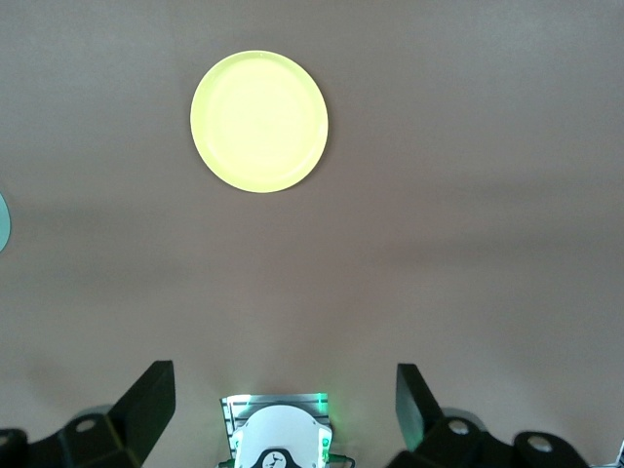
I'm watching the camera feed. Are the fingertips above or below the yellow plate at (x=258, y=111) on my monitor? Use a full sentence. The fingertips appear below the yellow plate at (x=258, y=111) in the picture.
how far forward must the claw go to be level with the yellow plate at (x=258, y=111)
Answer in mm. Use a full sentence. The yellow plate at (x=258, y=111) lies ahead of the gripper tips, along the gripper axis, by 376 mm.
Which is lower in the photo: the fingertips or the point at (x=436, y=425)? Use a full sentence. In the photo, the point at (x=436, y=425) appears lower than the fingertips.
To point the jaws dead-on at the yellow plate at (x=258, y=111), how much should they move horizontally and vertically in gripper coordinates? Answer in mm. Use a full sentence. In the gripper's frame, pointing the fingers straight at the yellow plate at (x=258, y=111) calls for a shift of 62 mm to the left and 187 mm up.
